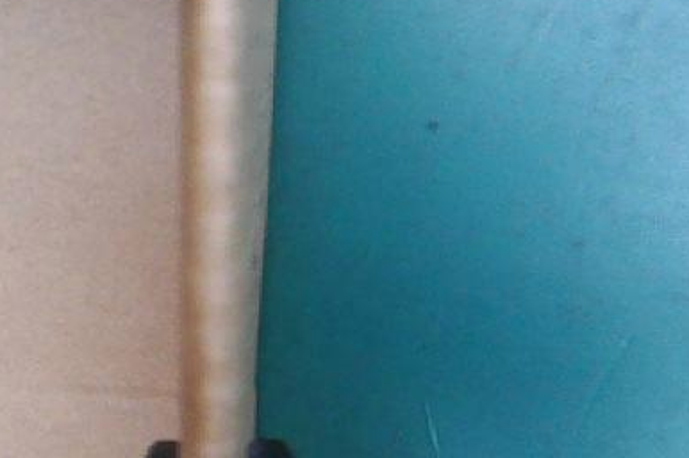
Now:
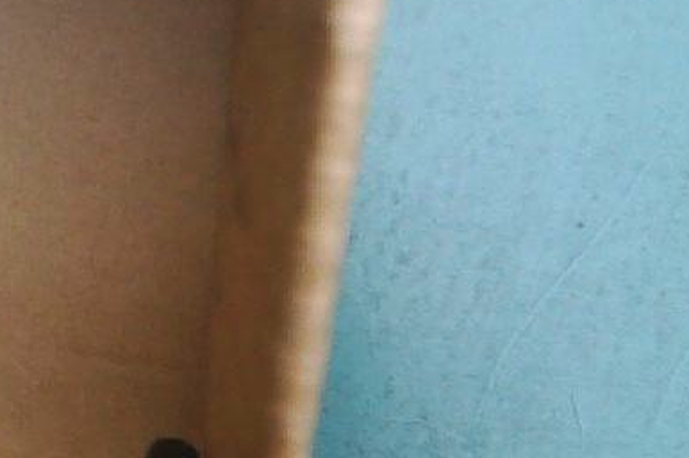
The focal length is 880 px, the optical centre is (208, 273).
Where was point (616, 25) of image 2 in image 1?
out of view
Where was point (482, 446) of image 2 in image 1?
out of view
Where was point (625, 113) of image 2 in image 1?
out of view
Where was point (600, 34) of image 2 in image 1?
out of view
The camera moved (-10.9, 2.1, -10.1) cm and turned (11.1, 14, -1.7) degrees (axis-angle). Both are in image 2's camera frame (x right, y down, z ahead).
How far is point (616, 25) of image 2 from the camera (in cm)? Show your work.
In image 1: out of view, so can't triangulate
Estimated depth ≈ 25.9 cm
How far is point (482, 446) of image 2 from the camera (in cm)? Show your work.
In image 1: out of view, so can't triangulate
Estimated depth ≈ 26.1 cm
